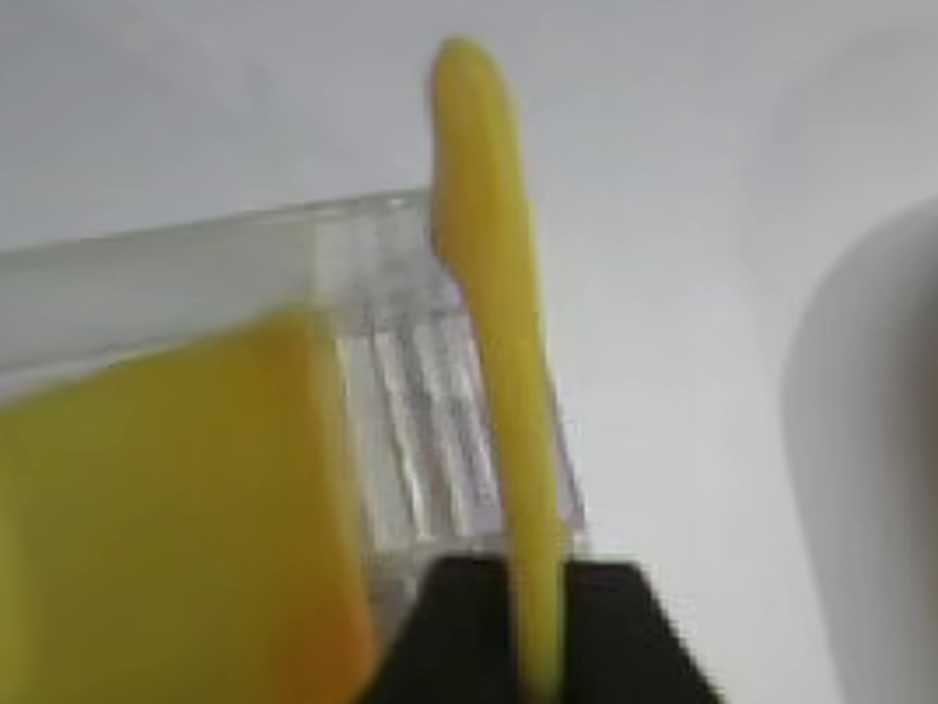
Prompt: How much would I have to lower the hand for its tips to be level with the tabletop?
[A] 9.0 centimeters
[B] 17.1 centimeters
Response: A

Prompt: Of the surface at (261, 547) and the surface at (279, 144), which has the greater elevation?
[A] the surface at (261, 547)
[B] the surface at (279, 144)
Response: A

